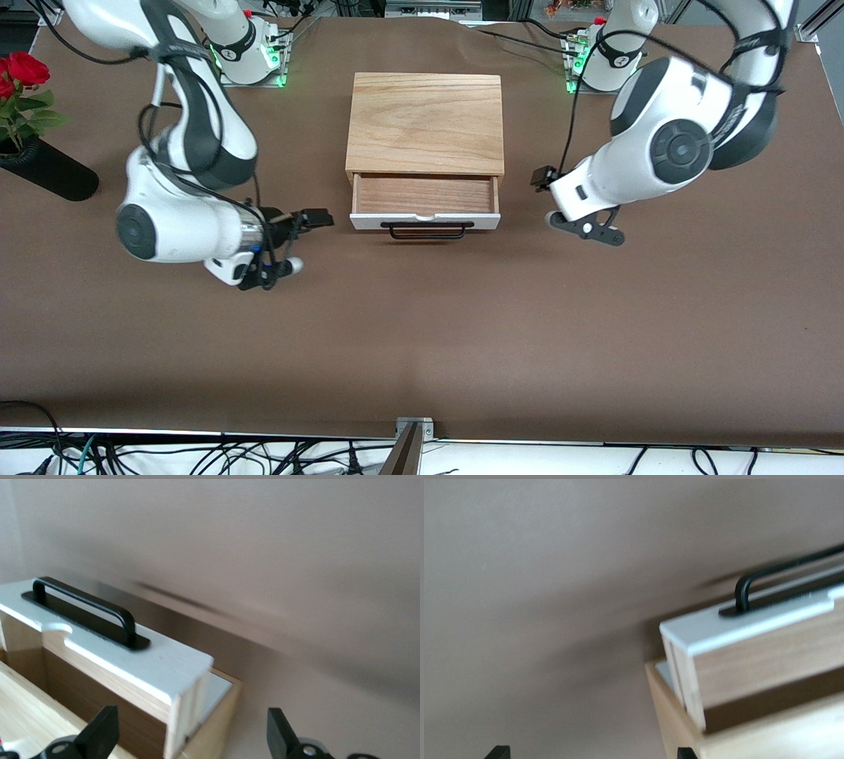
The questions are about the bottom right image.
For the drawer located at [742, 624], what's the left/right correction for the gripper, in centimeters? 13.0 cm to the right, more or less.
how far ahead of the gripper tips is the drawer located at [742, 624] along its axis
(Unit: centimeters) 10.3 cm from the fingertips.
